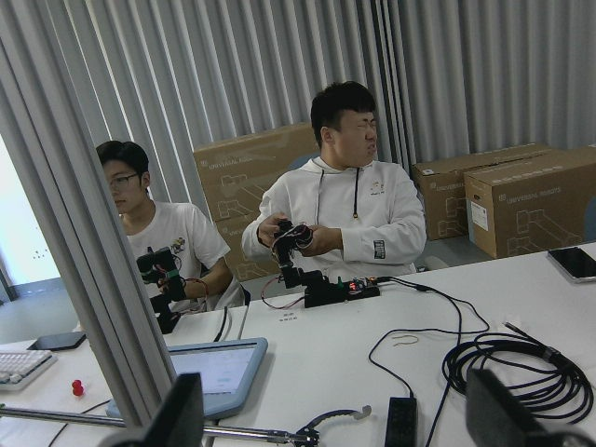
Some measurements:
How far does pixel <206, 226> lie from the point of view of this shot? 1.57 metres.
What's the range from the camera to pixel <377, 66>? 3.09 metres.
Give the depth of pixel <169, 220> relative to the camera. 1.54 metres.
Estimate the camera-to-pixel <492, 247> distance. 2.65 metres.
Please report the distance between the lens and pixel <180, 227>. 1.54 metres.
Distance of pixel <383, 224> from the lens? 1.41 metres.
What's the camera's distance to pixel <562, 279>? 1.00 metres.
